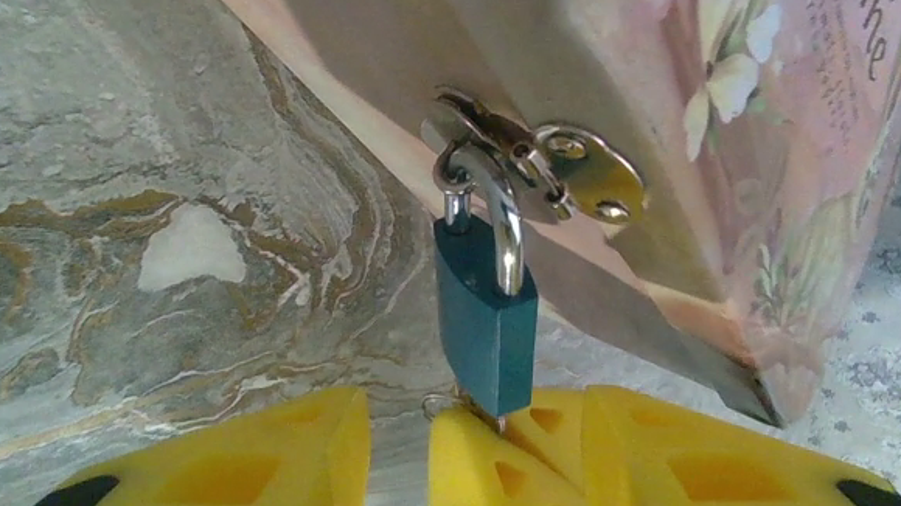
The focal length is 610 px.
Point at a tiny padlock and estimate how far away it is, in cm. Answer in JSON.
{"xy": [487, 294], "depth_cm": 8.9}
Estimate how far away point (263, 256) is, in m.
0.134
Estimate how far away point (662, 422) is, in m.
0.077
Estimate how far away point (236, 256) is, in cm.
12.9
